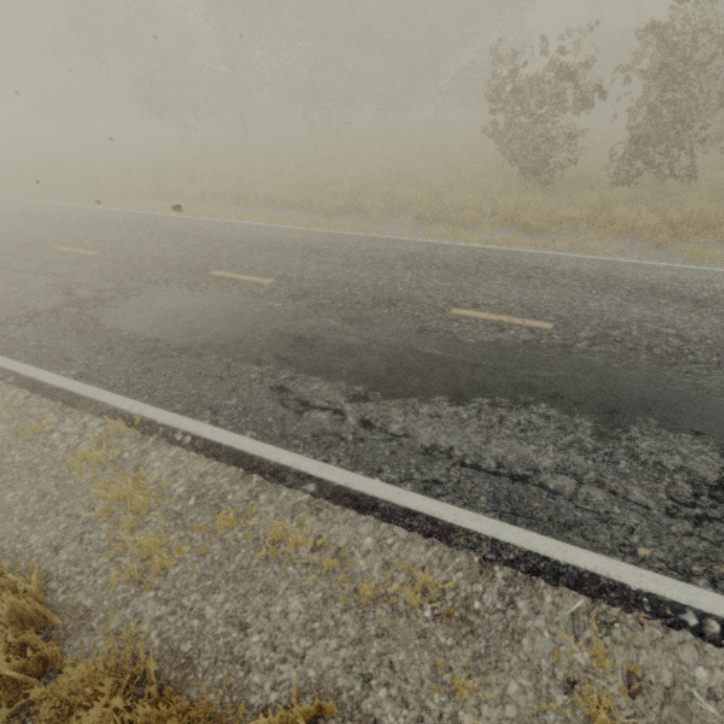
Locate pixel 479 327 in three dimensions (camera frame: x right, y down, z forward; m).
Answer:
(1.71, -0.49, 6.51)

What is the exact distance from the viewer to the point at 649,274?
7.90 meters

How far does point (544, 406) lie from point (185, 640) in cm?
398

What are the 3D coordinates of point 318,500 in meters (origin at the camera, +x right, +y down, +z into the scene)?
(-0.40, 1.32, 4.29)

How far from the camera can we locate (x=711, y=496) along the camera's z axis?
12.2 ft

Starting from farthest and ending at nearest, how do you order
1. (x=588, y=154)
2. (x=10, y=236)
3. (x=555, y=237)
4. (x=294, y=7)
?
(x=294, y=7) > (x=588, y=154) > (x=10, y=236) > (x=555, y=237)

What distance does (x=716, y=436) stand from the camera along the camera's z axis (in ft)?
14.0

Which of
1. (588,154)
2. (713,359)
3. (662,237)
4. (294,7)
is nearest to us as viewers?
(713,359)

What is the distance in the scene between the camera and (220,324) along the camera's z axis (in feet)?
23.8

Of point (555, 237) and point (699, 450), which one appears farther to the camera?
point (555, 237)

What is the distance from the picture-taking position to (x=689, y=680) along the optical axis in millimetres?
2739

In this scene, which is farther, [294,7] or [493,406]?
[294,7]

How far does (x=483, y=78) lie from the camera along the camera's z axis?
27027 millimetres

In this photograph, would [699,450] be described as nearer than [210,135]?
Yes

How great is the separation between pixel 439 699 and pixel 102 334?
6.87m

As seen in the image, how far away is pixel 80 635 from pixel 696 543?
15.7 feet

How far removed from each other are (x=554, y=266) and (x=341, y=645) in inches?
300

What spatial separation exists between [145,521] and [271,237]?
828 centimetres

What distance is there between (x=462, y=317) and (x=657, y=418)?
3020mm

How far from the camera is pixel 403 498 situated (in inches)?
160

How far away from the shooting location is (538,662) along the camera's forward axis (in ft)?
9.65

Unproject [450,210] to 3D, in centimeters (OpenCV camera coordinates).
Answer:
(241, -403, 1224)

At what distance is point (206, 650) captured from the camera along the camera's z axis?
3.24 meters
